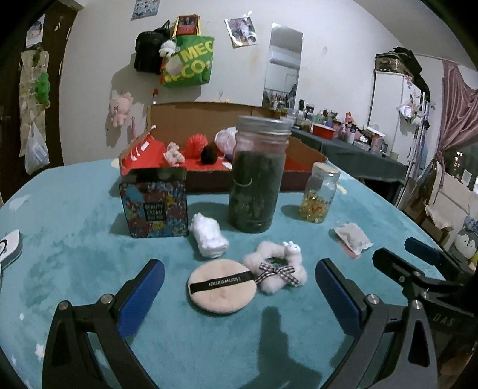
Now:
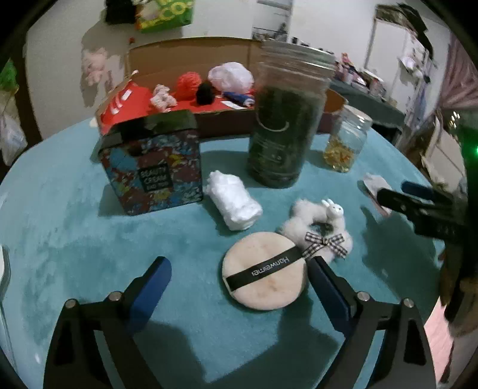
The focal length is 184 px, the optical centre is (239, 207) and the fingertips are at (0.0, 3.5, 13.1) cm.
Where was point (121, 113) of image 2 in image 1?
[138, 161]
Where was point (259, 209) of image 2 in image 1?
[225, 243]
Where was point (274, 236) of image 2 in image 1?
[233, 262]
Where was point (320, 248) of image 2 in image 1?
[270, 275]
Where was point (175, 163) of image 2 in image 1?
[169, 203]
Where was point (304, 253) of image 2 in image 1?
[257, 279]
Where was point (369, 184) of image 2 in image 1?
[339, 230]
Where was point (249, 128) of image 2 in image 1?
[231, 184]
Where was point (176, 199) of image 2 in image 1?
[168, 230]
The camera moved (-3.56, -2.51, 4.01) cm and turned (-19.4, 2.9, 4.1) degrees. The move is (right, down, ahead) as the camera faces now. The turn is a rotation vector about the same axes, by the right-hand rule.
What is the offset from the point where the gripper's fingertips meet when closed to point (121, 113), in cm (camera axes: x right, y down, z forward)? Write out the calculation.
In image 1: (138, 161)
Lens distortion: too large to triangulate
Estimated depth ≈ 20.7 cm
Right of the camera ≈ -17.9 cm
Down from the camera ≈ -14.2 cm
From the fingertips = (right, down, depth) - fingertips = (-17.9, -14.2, 20.7) - (0.0, 3.5, 13.1) = (-17.9, -17.7, 7.6) cm
Would closing now pinch that exact spot? no
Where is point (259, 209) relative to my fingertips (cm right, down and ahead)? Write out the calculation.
In image 1: (225, 243)
Lens distortion: small
With the camera's turn undone = (225, 243) rotated by (19.4, -2.9, -4.1) degrees = (216, 181)
Disparity in x = 216 - 259 = -43 px
Pixels from centre = 216 - 239 = -23 px
Depth = (focal length * move right - pixels from centre * move ahead) / disparity = (184 * (-3.56) - (-23) * 4.01) / (-43) = (-655.04 - (-92.23)) / (-43) = -562.81 / (-43) = 13.1 cm
Right of the camera = (x - centre x) * depth / focal length = (259 - 239) * 13.1 / 184 = 1.4 cm
Down from the camera = (y - centre y) * depth / focal length = (209 - 207) * 13.1 / 184 = 0.1 cm
From the fingertips = (right, down, depth) - fingertips = (1.4, 0.1, 13.1) - (0.0, 3.5, 13.1) = (1.4, -3.4, 0.0) cm
Would closing now pinch that exact spot? no
